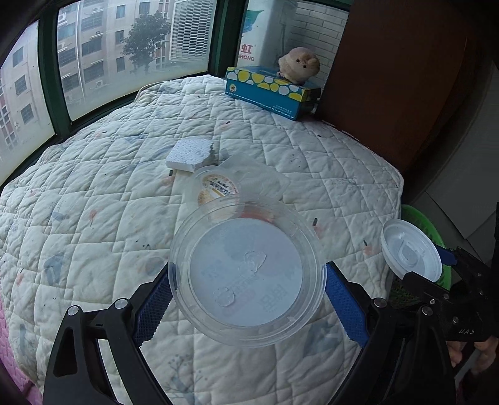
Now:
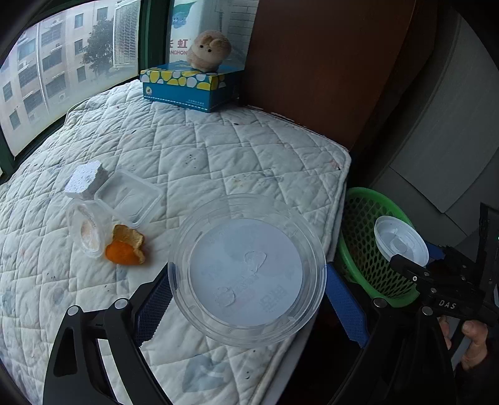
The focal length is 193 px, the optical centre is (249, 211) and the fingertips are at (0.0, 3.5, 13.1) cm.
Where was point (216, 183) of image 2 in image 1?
[319, 182]
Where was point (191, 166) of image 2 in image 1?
[296, 164]
